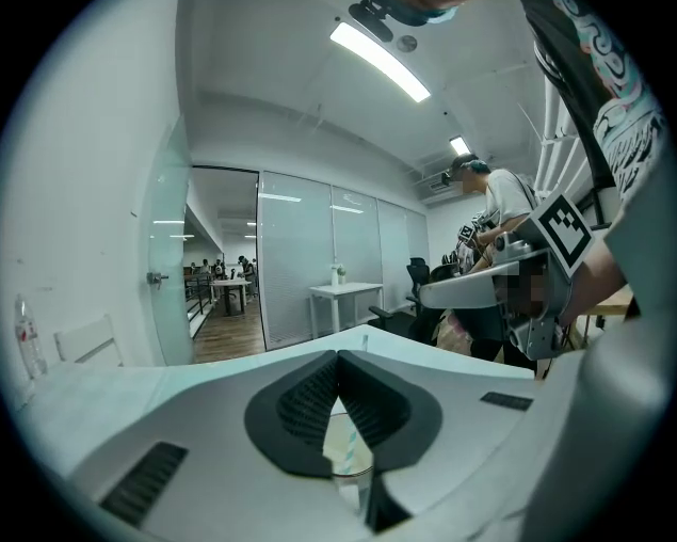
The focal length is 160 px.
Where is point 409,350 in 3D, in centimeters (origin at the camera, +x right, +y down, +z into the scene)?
(21.9, 24.5, 44.4)

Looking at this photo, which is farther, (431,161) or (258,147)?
(431,161)

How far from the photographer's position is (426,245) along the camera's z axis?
437.9cm

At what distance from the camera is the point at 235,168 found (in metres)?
1.59

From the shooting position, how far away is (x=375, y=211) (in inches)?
119.14

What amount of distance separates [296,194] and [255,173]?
628 mm

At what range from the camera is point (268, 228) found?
186.3 centimetres

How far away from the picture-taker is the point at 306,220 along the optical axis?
85.40 inches

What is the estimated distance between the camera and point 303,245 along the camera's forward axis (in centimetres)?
214.4

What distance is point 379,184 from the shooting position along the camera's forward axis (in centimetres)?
312.8

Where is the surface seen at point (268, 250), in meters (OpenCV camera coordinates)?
(-0.860, -0.253, 1.866)

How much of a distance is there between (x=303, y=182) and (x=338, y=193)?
627 mm

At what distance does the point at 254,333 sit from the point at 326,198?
2437 mm

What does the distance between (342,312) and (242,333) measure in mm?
1682

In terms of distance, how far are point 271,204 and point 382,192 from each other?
2.36 metres

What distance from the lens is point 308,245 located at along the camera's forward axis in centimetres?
219.0

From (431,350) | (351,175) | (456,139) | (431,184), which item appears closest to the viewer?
(431,350)

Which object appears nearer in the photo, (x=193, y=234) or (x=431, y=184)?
(x=193, y=234)

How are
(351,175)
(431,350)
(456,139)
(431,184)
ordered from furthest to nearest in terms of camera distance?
(431,184) > (351,175) > (456,139) > (431,350)

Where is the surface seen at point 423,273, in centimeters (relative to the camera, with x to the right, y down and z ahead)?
(156.6, 5.2, 275.7)

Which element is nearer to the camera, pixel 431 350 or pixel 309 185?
pixel 431 350

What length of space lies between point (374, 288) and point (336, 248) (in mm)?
901

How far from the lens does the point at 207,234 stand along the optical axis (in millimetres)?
2780
